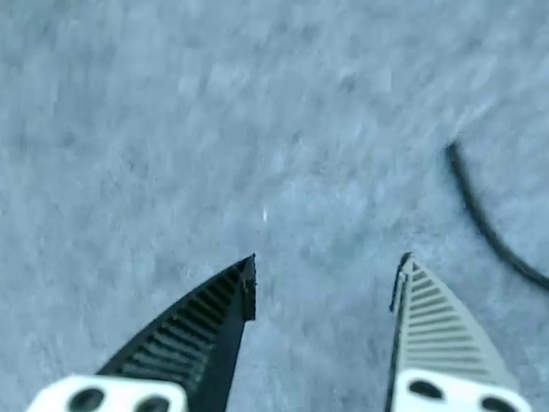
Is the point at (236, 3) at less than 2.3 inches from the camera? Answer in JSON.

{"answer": false}

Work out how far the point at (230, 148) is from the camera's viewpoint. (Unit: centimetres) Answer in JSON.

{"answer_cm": 14.7}

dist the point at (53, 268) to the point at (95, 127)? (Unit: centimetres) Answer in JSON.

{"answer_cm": 8.2}

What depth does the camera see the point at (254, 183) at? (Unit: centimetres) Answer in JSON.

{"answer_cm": 14.9}

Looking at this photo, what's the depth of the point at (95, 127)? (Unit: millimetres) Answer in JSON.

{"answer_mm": 163}

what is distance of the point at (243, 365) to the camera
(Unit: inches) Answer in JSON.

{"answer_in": 7.2}

